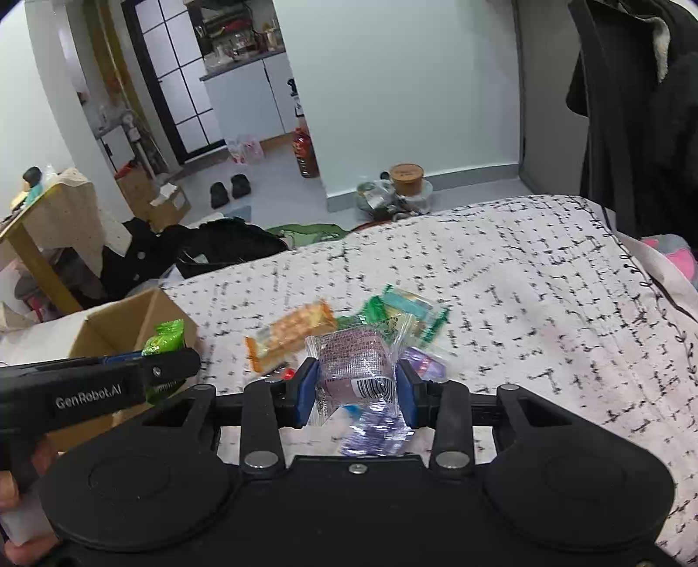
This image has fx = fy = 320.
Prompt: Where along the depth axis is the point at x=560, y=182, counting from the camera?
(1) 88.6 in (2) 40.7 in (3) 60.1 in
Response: 2

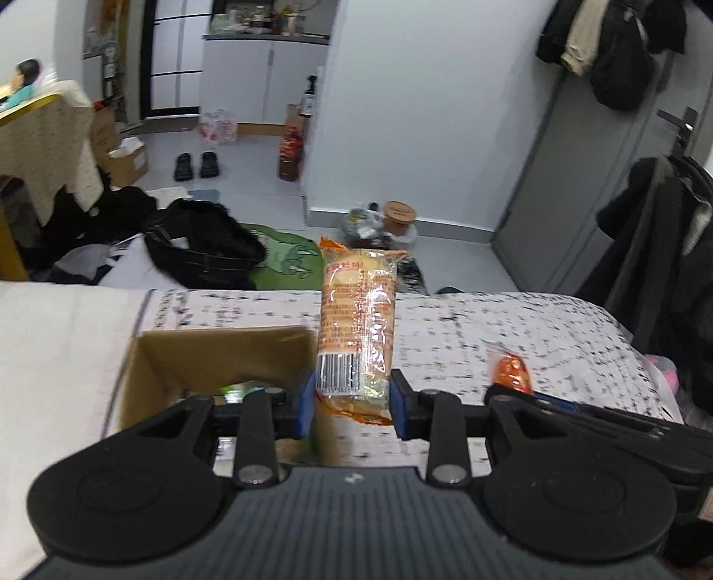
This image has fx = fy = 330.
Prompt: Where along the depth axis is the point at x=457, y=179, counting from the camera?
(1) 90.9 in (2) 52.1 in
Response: 2

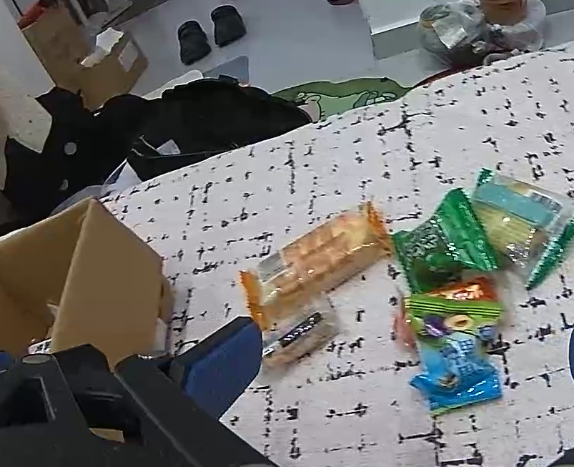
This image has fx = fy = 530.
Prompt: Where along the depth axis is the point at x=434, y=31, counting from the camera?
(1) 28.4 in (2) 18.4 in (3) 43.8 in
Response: 3

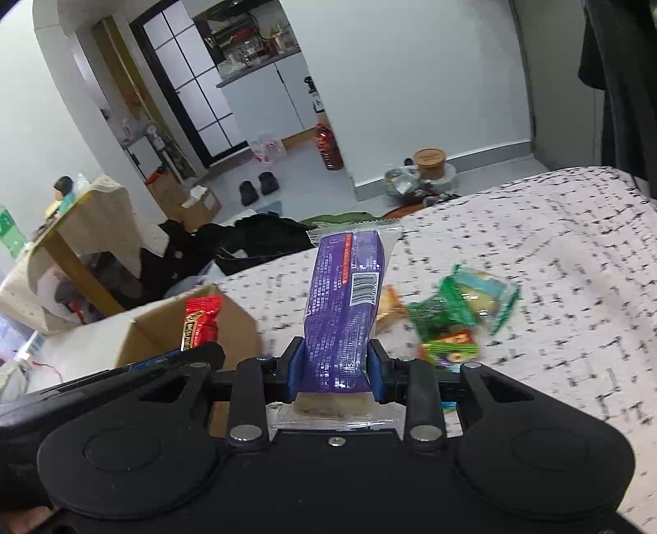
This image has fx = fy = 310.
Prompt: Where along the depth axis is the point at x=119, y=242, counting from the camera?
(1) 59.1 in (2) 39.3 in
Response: 2

